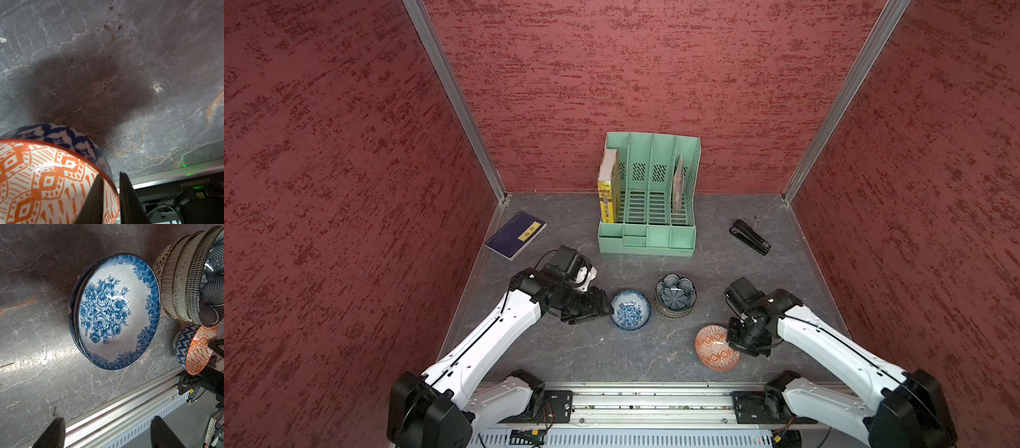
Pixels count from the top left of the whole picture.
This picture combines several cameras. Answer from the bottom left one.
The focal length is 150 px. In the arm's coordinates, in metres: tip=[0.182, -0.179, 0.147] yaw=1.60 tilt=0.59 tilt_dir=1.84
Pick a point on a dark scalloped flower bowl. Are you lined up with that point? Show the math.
Dark scalloped flower bowl: pixel (219, 276)
Going straight down, the gripper lands at: (52, 349)
Offset right in the image ~ 0.239 m
Offset up in the image ~ 0.089 m
Image right, in the arm's axes = (cos(yaw), sin(yaw)) = (cos(1.60), sin(1.60)) = (-0.029, 1.000)
Image up, in the arm's axes = (-sin(yaw), cos(yaw)) = (-1.000, -0.029)
Move = offset right * image right + offset up * image up = 0.239 * (-0.029, 1.000) + 0.089 * (-1.000, -0.029) = (-0.096, 0.236) m
New position = tip + move = (0.182, -0.179) + (-0.096, 0.236) = (0.086, 0.057) m
Distance to move = sqrt((-0.096)**2 + 0.236**2) = 0.255 m
Lined up (within 0.02 m)? 0.255 >= 0.02, so no
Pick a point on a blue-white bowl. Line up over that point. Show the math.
Blue-white bowl: pixel (115, 311)
Going straight down, the gripper lands at: (52, 349)
Offset right in the image ~ 0.085 m
Offset up in the image ~ 0.045 m
Image right, in the arm's axes = (cos(yaw), sin(yaw)) = (cos(1.60), sin(1.60)) = (-0.029, 1.000)
Image up, in the arm's axes = (-sin(yaw), cos(yaw)) = (-1.000, -0.029)
Move = offset right * image right + offset up * image up = 0.085 * (-0.029, 1.000) + 0.045 * (-1.000, -0.029) = (-0.047, 0.084) m
New position = tip + move = (0.182, -0.179) + (-0.047, 0.084) = (0.135, -0.095) m
Distance to move = sqrt((-0.047)**2 + 0.084**2) = 0.096 m
Lined up already (within 0.02 m)? 0.096 >= 0.02, so no
